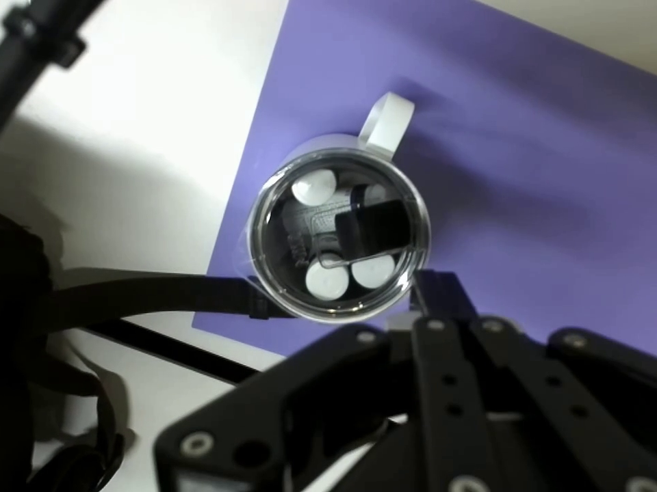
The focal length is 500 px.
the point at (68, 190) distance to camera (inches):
13.1
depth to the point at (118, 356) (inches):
14.5
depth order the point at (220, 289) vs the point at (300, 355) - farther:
point at (220, 289)
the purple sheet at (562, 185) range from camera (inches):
12.7
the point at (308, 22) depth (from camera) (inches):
11.8
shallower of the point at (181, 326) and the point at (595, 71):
point at (595, 71)
